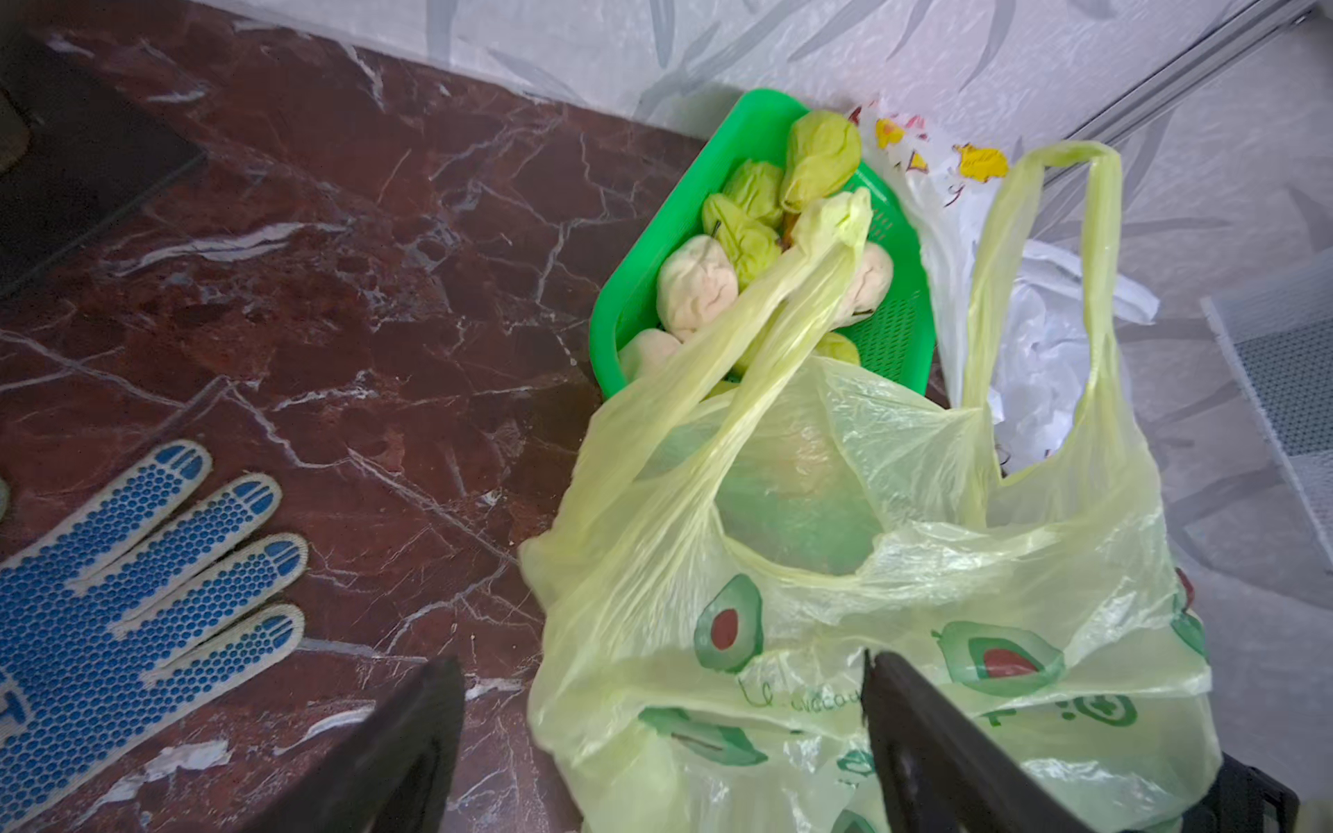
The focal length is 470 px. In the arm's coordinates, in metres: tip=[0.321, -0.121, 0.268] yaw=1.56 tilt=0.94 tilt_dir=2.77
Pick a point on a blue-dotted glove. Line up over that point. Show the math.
Blue-dotted glove: pixel (132, 637)
Spot straight below the gripper: (496, 639)
Gap right in the image ≈ -0.175 m
Gap up in the image ≈ 0.003 m
Image right, in the arm's axes = (cos(yaw), sin(yaw)) = (cos(1.56), sin(1.56)) = (0.011, 1.000)
Image up, in the arm's axes = (-sin(yaw), cos(yaw)) = (-1.000, 0.011)
Move = gap right × image right + gap up × image up = -0.175 × (0.011, 1.000) + 0.003 × (-1.000, 0.011) = (-0.005, -0.175) m
Target = tip + move = (0.321, -0.121) + (-0.005, -0.175) = (0.316, -0.296) m
Length of the move = √((-0.005)² + (-0.175)²) = 0.175 m
Lined up before the move (within 0.02 m)? 0.175 ≥ 0.02, so no
